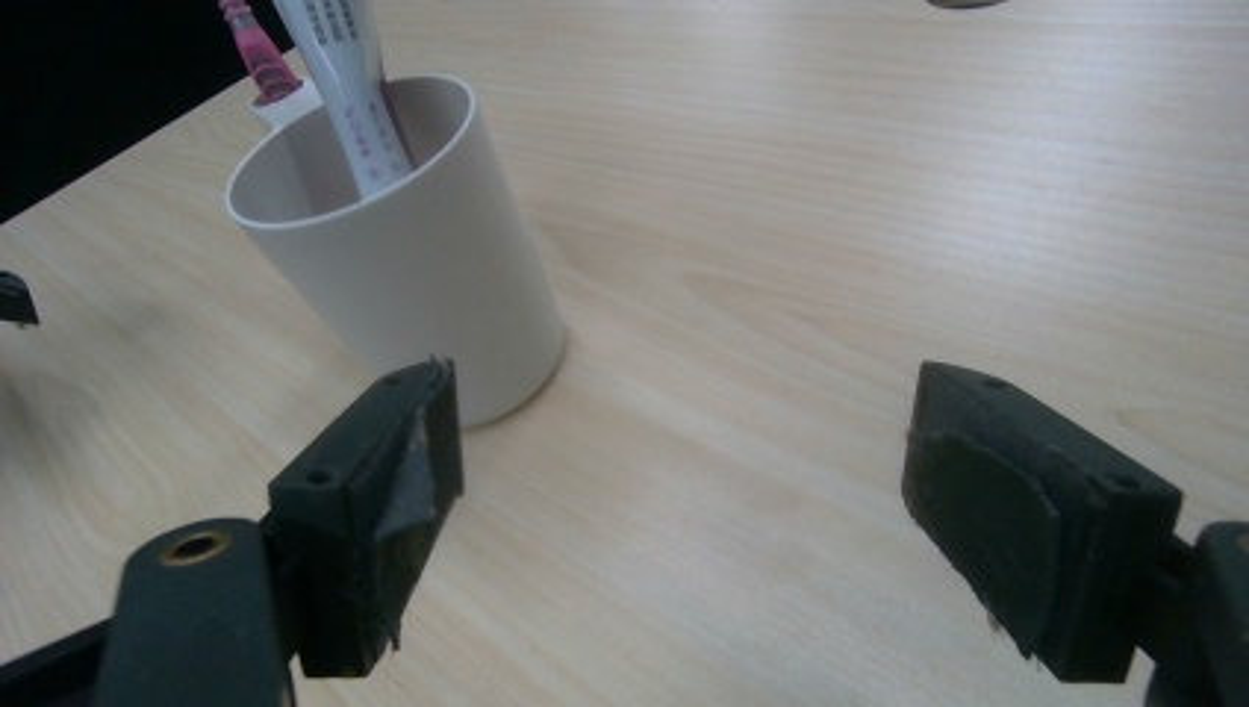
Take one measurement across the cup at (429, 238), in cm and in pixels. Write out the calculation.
Real size ≈ 7.0 cm
Edge pixels: (333, 329), (503, 170)
Apparent size = √((503 - 333)² + (329 - 170)²) = 233 px
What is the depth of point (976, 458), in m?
0.081
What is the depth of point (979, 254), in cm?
22.5
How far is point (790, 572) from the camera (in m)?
0.170
